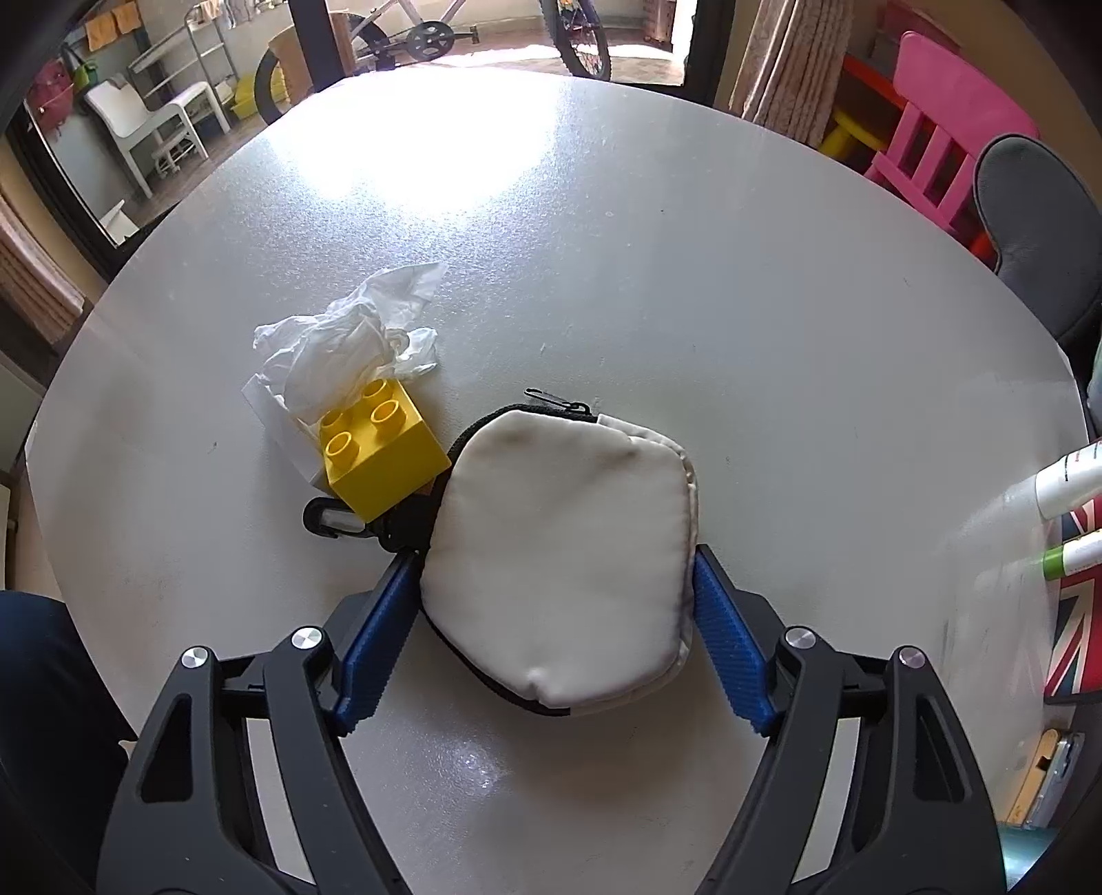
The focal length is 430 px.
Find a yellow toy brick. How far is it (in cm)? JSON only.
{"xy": [376, 447], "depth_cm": 10.4}
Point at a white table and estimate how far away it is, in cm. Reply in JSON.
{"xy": [688, 275], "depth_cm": 16.6}
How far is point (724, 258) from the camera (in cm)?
17.0
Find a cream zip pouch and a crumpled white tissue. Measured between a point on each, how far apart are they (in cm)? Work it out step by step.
Cream zip pouch: at (561, 557), depth ≈ 10.7 cm
Crumpled white tissue: at (345, 345), depth ≈ 11.6 cm
Gap in the image plane ≈ 8.8 cm
Depth gap = 11.6 - 10.7 = 0.9 cm
Total distance = √(gap in the image plane² + depth gap²) = √(8.8² + 0.9²) = 8.8 cm
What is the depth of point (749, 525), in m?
0.125
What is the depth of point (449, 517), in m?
0.113
